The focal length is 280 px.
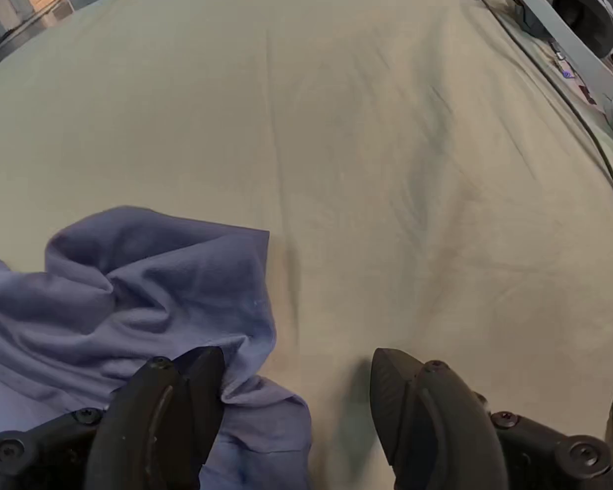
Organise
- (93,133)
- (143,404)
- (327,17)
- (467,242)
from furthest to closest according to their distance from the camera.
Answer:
1. (327,17)
2. (93,133)
3. (467,242)
4. (143,404)

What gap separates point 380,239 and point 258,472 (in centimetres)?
11.6

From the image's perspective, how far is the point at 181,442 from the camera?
0.066 m

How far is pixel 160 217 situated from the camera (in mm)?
126

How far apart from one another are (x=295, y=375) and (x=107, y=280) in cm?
10.3

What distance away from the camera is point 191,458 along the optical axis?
6.9 cm

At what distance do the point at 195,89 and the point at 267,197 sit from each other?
0.108 metres

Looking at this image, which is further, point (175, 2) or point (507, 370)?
point (175, 2)

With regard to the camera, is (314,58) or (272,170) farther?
(314,58)

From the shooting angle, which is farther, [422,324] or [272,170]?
[272,170]

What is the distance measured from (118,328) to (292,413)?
0.296 feet

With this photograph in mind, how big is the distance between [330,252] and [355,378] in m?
0.054

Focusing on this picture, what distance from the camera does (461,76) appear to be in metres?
0.166

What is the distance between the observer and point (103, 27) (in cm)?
24.5

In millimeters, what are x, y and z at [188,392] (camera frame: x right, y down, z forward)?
(-38, 49, 79)

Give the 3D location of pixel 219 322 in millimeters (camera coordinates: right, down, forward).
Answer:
(-39, 35, 119)

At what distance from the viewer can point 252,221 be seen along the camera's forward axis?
0.422ft

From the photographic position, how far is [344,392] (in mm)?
102

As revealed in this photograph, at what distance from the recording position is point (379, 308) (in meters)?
0.114

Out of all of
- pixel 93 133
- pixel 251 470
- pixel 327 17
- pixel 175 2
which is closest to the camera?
pixel 251 470

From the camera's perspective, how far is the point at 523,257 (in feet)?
0.388

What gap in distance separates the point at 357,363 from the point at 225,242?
7.4 centimetres

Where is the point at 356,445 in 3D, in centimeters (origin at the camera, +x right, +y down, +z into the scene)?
(2.0, 8.1, 9.4)
